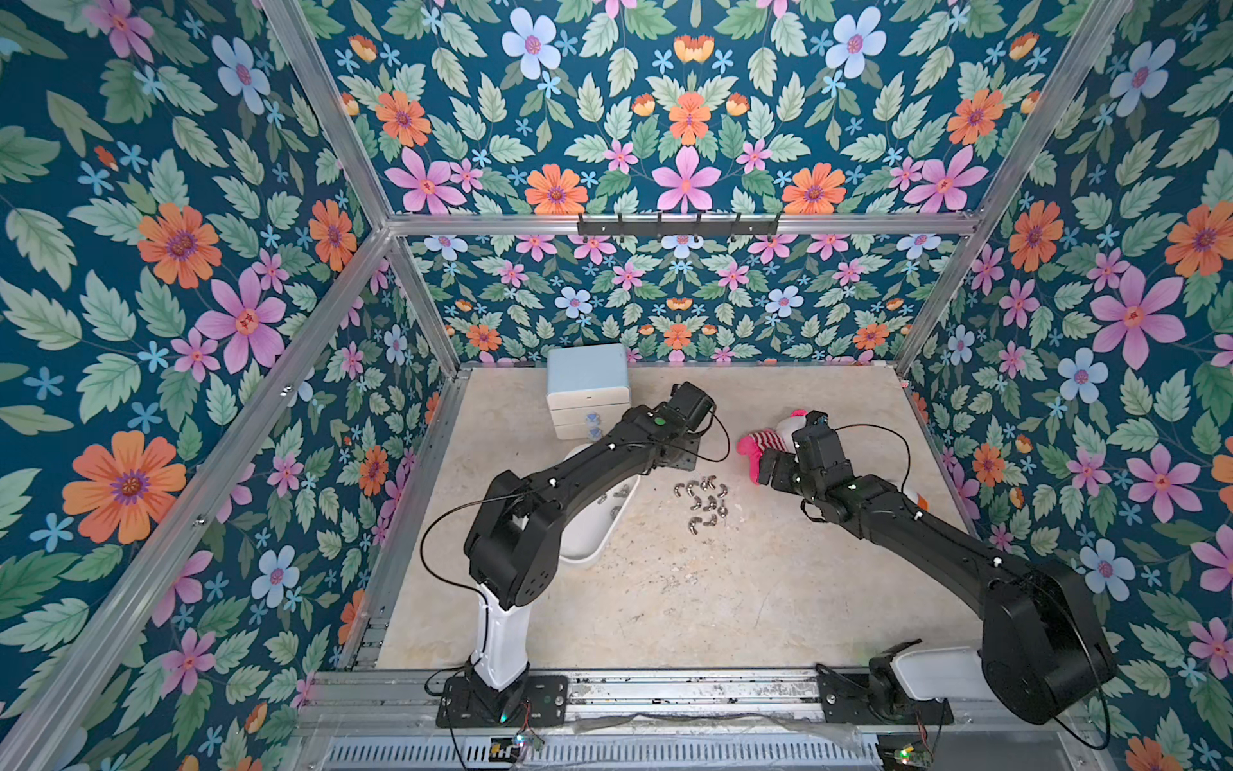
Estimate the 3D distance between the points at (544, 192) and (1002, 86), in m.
0.81
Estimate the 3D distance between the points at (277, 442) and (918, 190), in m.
1.21
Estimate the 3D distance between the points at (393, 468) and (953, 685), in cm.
105.4
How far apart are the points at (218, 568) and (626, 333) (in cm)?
86.0
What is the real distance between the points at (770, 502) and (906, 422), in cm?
42.5
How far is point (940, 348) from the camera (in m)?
1.11
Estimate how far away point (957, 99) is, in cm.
79.5
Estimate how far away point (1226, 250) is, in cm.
56.7
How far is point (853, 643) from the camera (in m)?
0.81
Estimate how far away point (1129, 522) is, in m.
0.68
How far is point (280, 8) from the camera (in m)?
0.68
